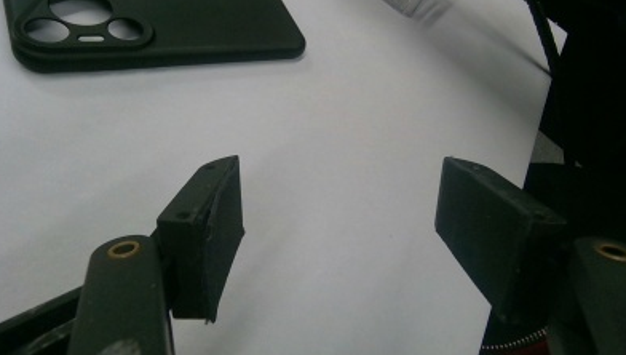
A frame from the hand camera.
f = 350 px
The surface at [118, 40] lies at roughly 179 millimeters from the camera.
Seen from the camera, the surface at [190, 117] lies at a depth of 186 millimeters.
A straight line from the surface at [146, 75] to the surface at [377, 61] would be 172 millimeters long.
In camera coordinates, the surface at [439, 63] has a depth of 310 millimeters.
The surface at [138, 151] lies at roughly 166 millimeters from the camera.
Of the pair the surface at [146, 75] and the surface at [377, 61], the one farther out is the surface at [377, 61].
